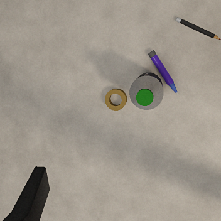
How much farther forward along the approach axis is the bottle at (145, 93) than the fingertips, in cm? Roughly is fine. About 27 cm
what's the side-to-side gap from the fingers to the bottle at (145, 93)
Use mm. 37 mm right
